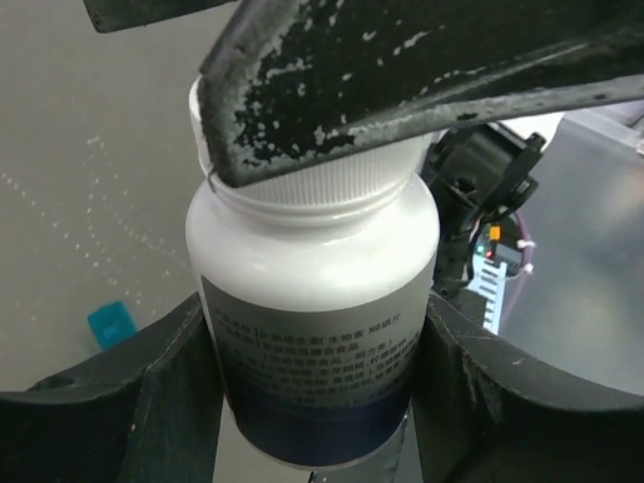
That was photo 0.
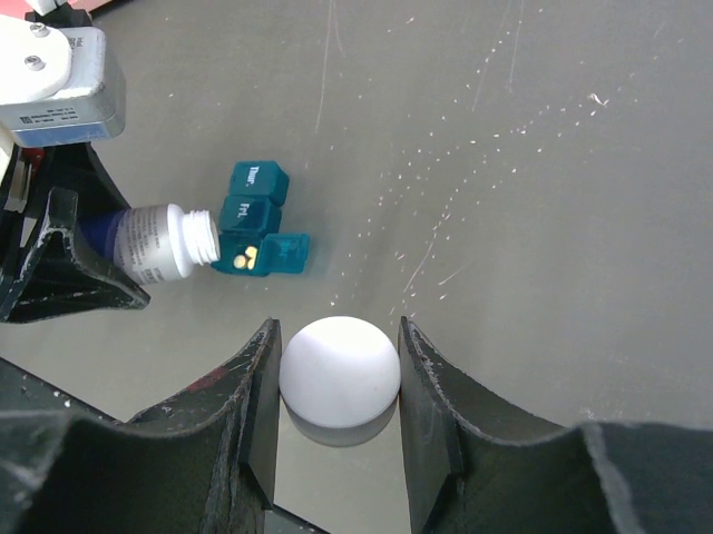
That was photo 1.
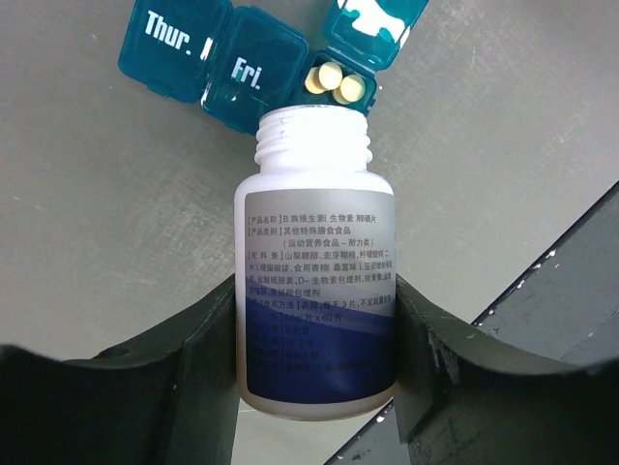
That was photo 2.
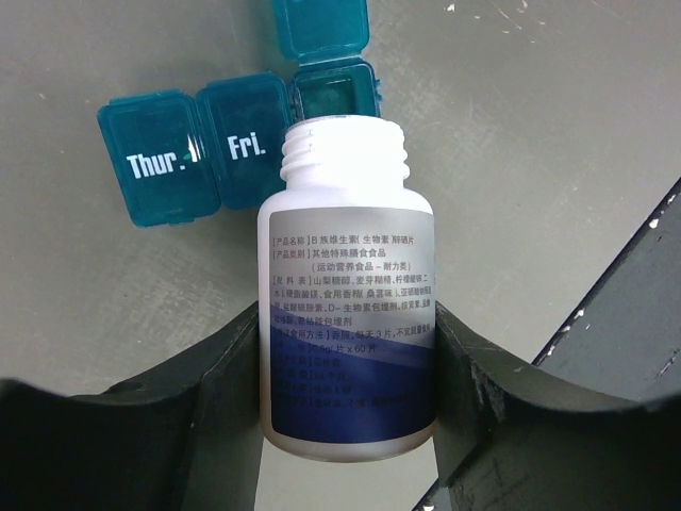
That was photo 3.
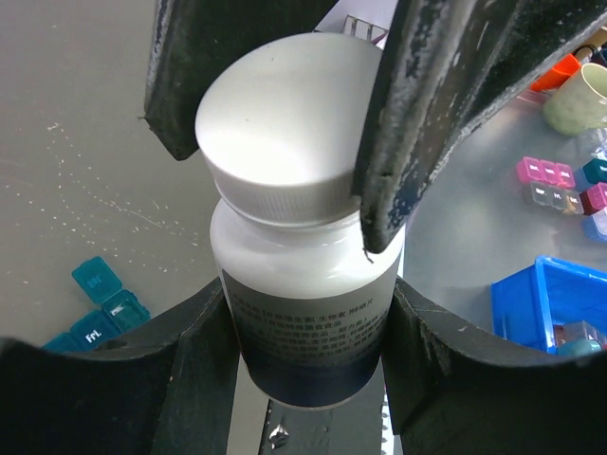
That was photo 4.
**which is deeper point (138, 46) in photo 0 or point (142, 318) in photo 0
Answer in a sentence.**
Depth comparison of point (138, 46) in photo 0 and point (142, 318) in photo 0: the farther is point (138, 46) in photo 0.

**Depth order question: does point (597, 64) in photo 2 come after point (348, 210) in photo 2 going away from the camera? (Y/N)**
Y.

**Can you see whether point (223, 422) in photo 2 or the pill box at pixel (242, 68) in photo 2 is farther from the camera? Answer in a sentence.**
Comparing point (223, 422) in photo 2 with the pill box at pixel (242, 68) in photo 2, the object at greater depth is the pill box at pixel (242, 68) in photo 2.

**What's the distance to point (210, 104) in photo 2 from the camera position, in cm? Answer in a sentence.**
Measured from the camera, point (210, 104) in photo 2 is 13.6 centimetres away.

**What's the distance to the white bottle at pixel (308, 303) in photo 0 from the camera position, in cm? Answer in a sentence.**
The white bottle at pixel (308, 303) in photo 0 has a depth from the camera of 8.0 centimetres.

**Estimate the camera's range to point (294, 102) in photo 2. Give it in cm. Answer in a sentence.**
Measured from the camera, point (294, 102) in photo 2 is 14.1 centimetres away.

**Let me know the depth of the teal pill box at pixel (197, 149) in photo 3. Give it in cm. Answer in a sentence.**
Seen from the camera, the teal pill box at pixel (197, 149) in photo 3 lies at a depth of 12.9 centimetres.

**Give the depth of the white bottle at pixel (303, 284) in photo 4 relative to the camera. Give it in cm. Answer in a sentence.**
The white bottle at pixel (303, 284) in photo 4 has a depth from the camera of 8.0 centimetres.

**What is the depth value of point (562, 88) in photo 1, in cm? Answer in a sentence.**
The distance from the camera to point (562, 88) in photo 1 is 29.4 centimetres.

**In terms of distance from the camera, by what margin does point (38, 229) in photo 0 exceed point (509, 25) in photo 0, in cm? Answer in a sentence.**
The depth of point (38, 229) in photo 0 exceeds that of point (509, 25) in photo 0 by 36.6 centimetres.

